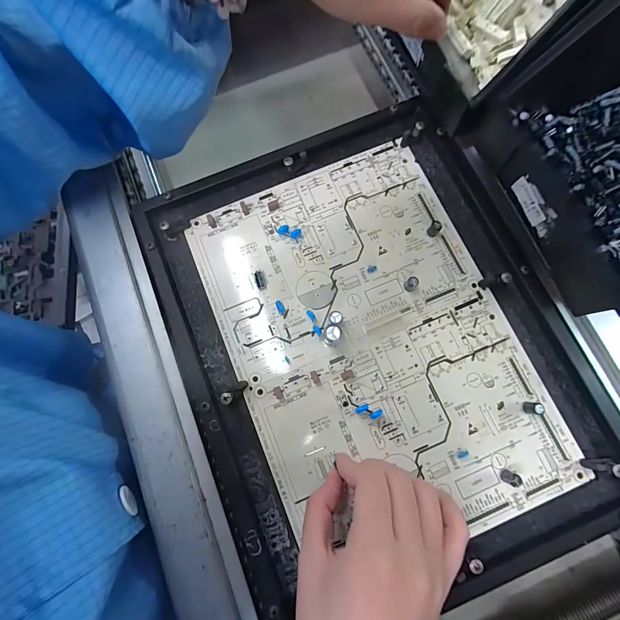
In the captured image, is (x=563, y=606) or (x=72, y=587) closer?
(x=72, y=587)

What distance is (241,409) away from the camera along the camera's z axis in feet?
0.763

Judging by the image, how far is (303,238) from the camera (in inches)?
10.27

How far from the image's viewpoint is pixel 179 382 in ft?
0.774

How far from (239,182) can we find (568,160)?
0.803 ft

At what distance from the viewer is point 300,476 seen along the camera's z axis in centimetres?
22.4

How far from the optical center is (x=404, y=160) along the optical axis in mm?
275

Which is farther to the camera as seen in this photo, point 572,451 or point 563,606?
point 563,606

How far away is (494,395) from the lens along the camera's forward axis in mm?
232

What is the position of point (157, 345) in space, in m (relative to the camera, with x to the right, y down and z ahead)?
(-0.110, 0.026, 0.238)

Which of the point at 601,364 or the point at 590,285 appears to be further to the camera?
the point at 601,364

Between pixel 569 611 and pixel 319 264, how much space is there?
1.130 feet

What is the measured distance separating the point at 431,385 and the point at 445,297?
0.066 metres

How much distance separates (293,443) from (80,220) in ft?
0.777

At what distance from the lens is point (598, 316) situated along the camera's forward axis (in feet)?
0.789

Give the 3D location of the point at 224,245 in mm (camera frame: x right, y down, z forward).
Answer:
(-68, -52, 263)

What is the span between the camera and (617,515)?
0.205 m

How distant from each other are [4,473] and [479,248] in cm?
32.4

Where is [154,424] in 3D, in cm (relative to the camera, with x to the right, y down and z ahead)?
(-10.6, 7.8, 22.4)

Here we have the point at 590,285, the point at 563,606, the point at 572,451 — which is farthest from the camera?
the point at 563,606

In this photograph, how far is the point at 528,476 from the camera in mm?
220

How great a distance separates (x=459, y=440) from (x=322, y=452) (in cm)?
9.4

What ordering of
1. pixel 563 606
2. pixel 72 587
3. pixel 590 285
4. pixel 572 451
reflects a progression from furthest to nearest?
pixel 563 606 → pixel 572 451 → pixel 590 285 → pixel 72 587
